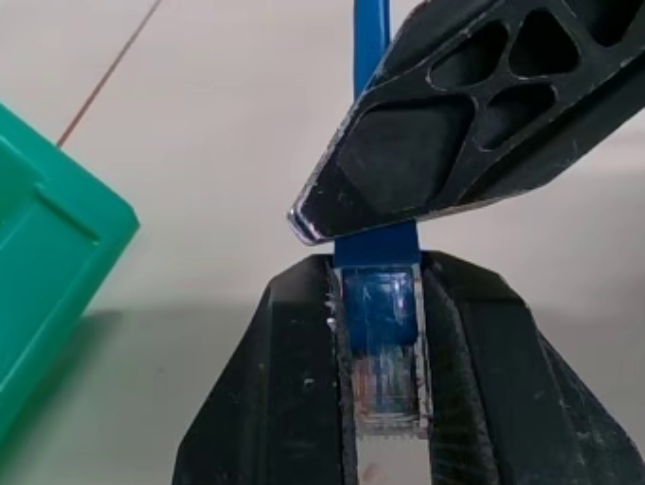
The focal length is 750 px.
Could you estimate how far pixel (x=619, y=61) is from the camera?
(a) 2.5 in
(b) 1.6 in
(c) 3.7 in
c
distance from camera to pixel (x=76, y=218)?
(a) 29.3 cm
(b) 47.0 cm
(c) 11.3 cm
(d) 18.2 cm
d
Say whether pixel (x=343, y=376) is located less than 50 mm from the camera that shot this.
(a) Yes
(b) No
b
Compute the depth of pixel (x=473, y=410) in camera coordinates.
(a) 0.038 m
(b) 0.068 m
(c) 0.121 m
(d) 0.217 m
b
